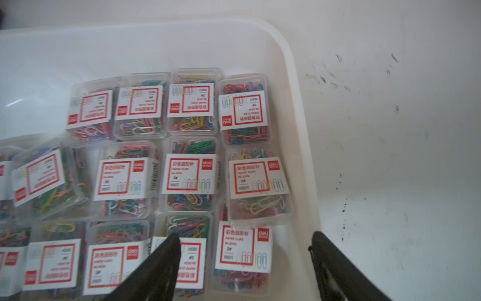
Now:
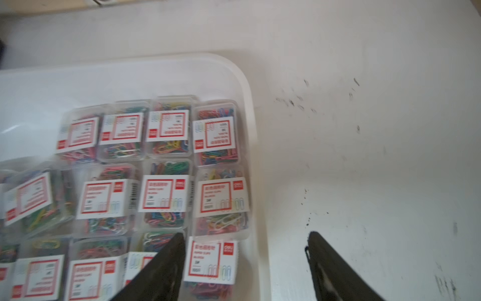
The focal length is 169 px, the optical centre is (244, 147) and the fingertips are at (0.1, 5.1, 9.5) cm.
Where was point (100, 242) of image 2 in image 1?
[119, 226]
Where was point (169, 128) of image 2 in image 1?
[193, 102]
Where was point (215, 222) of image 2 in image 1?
[250, 205]
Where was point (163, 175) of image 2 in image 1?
[188, 154]
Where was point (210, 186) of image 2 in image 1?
[243, 166]
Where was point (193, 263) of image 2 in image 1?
[224, 249]
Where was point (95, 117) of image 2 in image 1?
[109, 90]
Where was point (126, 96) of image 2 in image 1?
[143, 68]
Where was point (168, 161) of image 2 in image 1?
[192, 139]
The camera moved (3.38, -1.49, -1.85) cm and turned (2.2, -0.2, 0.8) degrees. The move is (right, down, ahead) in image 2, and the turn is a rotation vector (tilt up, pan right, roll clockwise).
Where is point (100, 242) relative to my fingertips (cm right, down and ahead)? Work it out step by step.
In image 1: (119, 226)
Lens distortion: small
With the camera's turn undone = (119, 226) rotated by (-2.2, 0.2, -0.8) degrees = (119, 236)
Parallax in x = 119 - 100 = 19 px
Pixels from centre = 119 - 244 = -125 px
Depth = (focal length × move right - pixels from centre × move ahead) / parallax = (169 × 3.38 - (-125) × (-1.85)) / 19 = (571.22 - 231.25) / 19 = 339.97 / 19 = 17.9 cm
Right of the camera ≈ -15.3 cm
Down from the camera ≈ 9.5 cm
From the fingertips = (right, down, depth) - fingertips = (-15.3, 9.5, 17.9) - (0.1, 5.1, 9.5) = (-15.4, 4.4, 8.4) cm
Would the fingertips close on that exact spot? no
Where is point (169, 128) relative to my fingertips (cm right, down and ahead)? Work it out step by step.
In image 1: (193, 102)
Lens distortion: small
With the camera's turn undone = (193, 102) rotated by (-2.2, 0.2, -0.8) degrees = (194, 110)
Parallax in x = 194 - 169 = 25 px
Pixels from centre = 194 - 244 = -50 px
Depth = (focal length × move right - pixels from centre × move ahead) / parallax = (169 × 3.38 - (-50) × (-1.85)) / 25 = (571.22 - 92.5) / 25 = 478.72 / 25 = 19.1 cm
Right of the camera = (x - centre x) × depth / focal length = (169 - 244) × 19.1 / 169 = -8.5 cm
Down from the camera = (y - centre y) × depth / focal length = (128 - 147) × 19.1 / 169 = -2.1 cm
From the fingertips = (right, down, depth) - fingertips = (-8.5, -2.1, 19.1) - (0.1, 5.1, 9.5) = (-8.6, -7.2, 9.6) cm
Would the fingertips close on that exact spot? no
